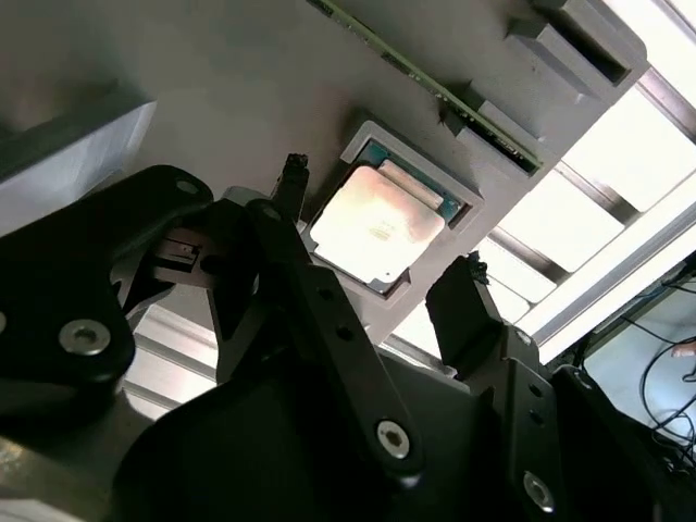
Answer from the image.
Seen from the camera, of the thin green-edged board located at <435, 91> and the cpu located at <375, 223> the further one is the cpu.
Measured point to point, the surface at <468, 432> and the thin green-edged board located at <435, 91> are 111 mm apart.
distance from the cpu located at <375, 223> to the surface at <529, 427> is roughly 104 mm
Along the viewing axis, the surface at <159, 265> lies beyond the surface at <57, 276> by 29 mm.
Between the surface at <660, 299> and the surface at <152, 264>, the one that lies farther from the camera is the surface at <660, 299>.
